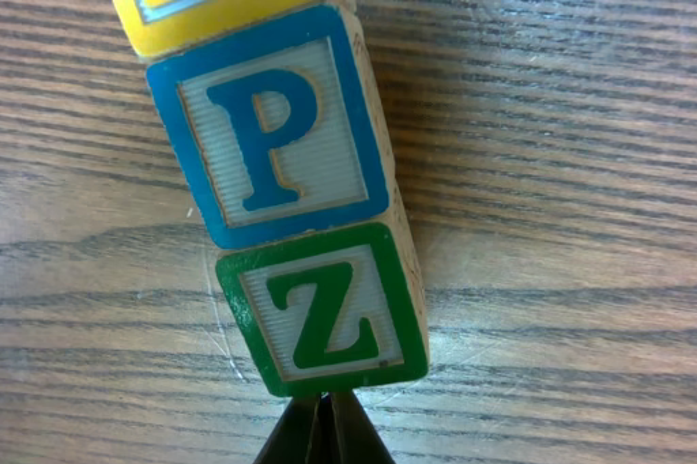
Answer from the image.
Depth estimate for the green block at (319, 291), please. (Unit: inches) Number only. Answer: 2.9
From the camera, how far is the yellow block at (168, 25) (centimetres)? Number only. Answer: 5.9
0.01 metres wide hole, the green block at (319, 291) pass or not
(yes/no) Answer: no
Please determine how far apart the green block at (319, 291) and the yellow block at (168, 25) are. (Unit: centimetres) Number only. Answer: 4.5
